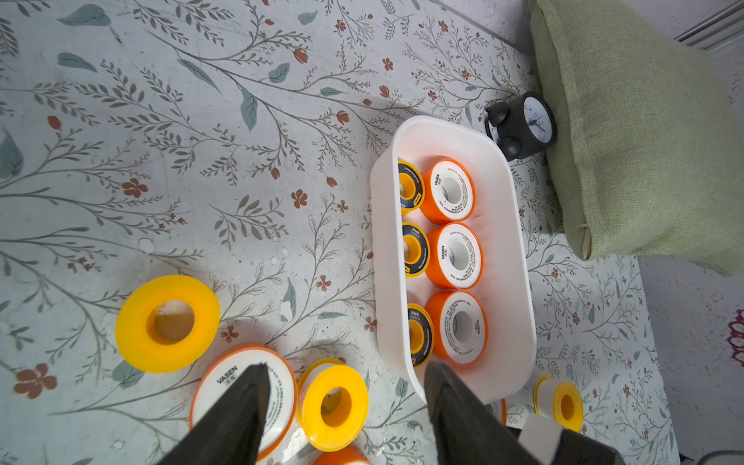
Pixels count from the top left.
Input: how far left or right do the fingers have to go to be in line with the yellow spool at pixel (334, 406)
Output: Left by 1.7 cm.
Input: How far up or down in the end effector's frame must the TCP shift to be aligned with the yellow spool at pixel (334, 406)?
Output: Down by 14.8 cm.
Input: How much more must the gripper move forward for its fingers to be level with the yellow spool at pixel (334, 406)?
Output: 7.9 cm.
